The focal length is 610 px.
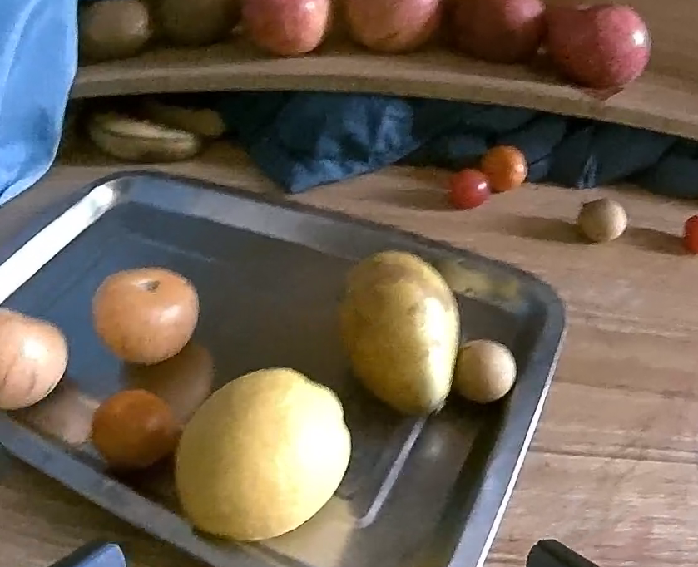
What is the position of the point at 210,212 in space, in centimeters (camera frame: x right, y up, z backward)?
(-8.4, 4.5, -37.6)

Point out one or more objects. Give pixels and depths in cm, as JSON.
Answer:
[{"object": "wooden counter", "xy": [691, 406], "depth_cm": 26.4}, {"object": "little brown fruit", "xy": [485, 368], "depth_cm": 25.3}, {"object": "metal tray", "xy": [508, 436], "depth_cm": 23.7}, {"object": "lemon", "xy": [264, 456], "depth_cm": 19.0}]

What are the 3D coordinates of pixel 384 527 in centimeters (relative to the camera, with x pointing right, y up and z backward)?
(1.4, -9.0, -22.0)

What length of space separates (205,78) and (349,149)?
109 mm

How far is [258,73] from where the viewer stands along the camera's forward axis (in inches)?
15.69

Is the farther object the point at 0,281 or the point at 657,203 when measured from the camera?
the point at 657,203

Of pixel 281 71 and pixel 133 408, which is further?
pixel 281 71

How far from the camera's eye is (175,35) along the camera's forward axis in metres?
0.435

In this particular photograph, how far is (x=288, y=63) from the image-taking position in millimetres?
409

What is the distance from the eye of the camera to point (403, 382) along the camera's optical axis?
0.244 m

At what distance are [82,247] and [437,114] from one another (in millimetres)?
242

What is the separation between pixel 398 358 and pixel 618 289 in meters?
0.161

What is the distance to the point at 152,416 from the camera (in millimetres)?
233

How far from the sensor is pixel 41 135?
42.0cm

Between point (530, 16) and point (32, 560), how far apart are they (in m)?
0.418

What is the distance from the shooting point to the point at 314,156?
409 millimetres

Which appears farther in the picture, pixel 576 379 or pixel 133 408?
pixel 576 379

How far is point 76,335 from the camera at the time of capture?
0.301 metres
